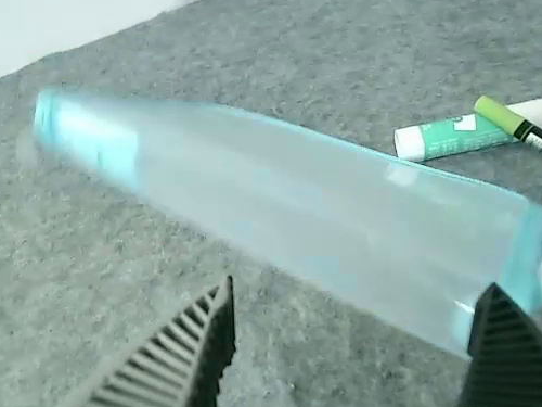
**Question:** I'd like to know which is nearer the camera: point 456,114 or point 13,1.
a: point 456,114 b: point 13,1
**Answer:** a

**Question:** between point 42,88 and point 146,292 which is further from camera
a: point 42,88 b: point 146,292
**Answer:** a

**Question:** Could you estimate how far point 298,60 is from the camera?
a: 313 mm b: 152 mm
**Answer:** a

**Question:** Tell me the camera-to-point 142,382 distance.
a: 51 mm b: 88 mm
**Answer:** b

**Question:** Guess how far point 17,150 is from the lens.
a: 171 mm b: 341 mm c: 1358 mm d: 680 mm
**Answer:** b

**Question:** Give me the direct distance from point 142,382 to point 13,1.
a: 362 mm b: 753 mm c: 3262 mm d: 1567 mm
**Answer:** a

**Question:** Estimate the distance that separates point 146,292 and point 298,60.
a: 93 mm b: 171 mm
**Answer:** b

